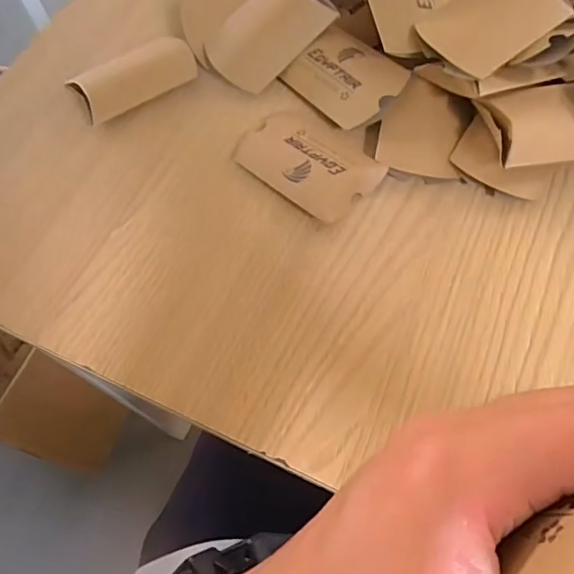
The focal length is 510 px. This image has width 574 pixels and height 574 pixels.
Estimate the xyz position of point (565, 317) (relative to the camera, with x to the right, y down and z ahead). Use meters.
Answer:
(0.161, 0.017, 0.292)

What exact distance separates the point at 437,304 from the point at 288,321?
0.087 m

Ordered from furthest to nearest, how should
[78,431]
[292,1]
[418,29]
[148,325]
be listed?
[78,431]
[292,1]
[418,29]
[148,325]

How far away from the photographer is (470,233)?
307 millimetres

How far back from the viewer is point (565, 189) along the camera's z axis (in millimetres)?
311

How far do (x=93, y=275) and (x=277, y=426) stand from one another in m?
0.144

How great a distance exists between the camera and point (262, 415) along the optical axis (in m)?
0.264

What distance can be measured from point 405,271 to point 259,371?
10.4 centimetres

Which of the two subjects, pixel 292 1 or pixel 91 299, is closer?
pixel 91 299

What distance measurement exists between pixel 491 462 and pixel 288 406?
0.160 m

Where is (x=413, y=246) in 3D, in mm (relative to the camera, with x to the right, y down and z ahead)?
(76, -24, 305)

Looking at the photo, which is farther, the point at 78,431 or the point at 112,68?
the point at 78,431

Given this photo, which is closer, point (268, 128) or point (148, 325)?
point (148, 325)

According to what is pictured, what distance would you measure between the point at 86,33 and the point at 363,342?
1.049 ft

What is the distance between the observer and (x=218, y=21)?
363mm

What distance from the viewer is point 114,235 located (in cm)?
31.8

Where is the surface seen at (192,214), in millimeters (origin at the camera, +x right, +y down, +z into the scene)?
(-60, -46, 323)

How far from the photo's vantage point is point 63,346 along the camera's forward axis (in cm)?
28.3

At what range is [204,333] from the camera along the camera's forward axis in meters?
0.285

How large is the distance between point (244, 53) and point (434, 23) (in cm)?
12.9

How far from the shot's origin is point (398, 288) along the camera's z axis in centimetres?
29.6

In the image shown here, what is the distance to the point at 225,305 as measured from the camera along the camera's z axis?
293 millimetres

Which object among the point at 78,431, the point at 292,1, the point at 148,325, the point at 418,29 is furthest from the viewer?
the point at 78,431
